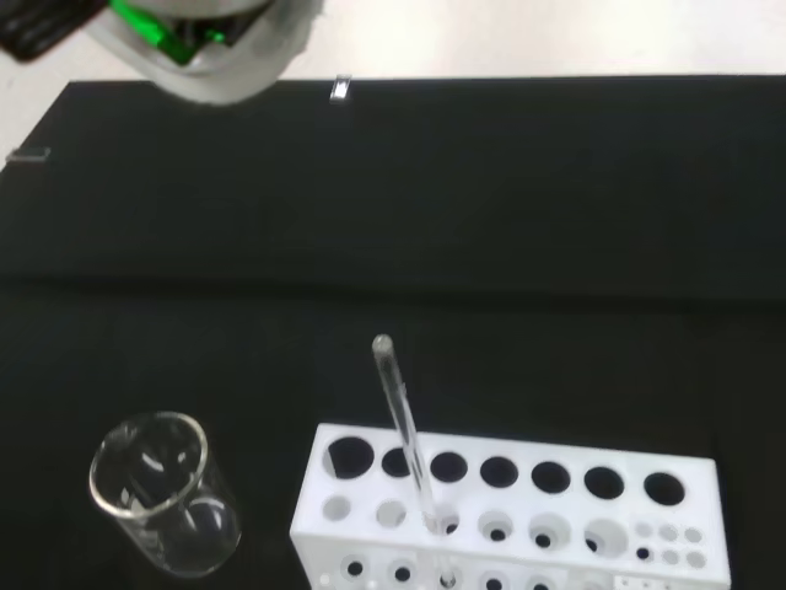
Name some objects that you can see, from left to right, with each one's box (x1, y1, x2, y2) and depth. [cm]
- clear glass beaker: [88, 412, 241, 578], 47.9 cm
- glass stirring rod: [372, 334, 456, 589], 30.3 cm

